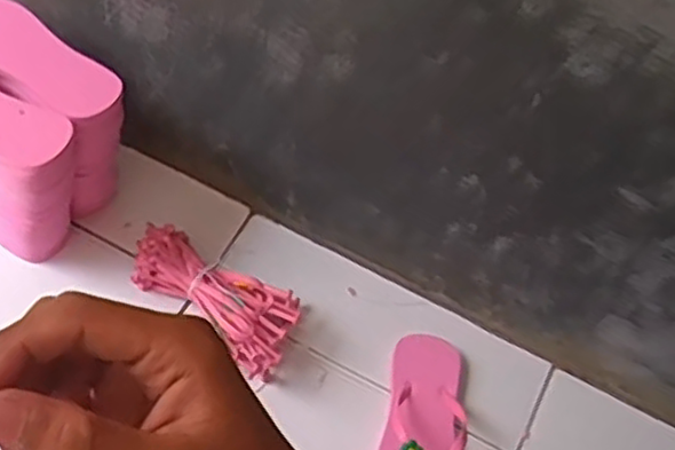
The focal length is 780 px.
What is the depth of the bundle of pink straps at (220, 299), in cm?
90.4
